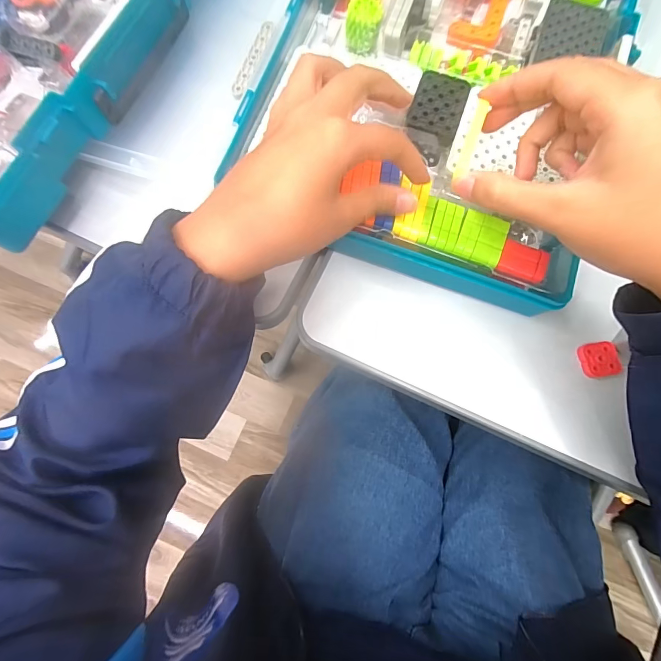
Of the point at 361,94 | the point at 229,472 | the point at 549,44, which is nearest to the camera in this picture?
the point at 361,94

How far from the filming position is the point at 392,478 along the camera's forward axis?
0.407 m

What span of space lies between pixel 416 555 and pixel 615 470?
8.64 inches

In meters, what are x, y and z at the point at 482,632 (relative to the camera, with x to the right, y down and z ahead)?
(0.141, 0.279, 0.342)

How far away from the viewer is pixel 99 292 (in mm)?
191

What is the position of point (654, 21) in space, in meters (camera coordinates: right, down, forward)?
(0.307, -0.294, 0.350)

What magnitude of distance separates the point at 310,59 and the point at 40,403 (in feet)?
0.814

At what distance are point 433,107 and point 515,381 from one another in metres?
0.213

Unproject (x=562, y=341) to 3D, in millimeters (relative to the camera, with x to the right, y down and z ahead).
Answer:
(177, 8, 281)

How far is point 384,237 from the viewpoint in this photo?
0.845ft

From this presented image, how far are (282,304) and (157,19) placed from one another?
0.237 m

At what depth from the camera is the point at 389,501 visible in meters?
0.394

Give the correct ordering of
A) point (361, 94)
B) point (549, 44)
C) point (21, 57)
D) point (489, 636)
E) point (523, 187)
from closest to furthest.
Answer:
point (523, 187), point (361, 94), point (21, 57), point (549, 44), point (489, 636)

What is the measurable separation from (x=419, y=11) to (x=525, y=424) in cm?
33.1

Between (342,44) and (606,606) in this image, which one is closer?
(342,44)

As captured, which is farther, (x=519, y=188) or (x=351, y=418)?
(x=351, y=418)

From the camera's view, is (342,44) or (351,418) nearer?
(342,44)

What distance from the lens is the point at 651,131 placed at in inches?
5.88

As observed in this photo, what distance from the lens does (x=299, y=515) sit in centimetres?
38.5

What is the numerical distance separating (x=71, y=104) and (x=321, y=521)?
1.344 ft

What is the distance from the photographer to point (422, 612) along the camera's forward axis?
36.3 cm

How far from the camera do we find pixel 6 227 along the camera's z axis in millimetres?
244

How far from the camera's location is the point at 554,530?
362mm
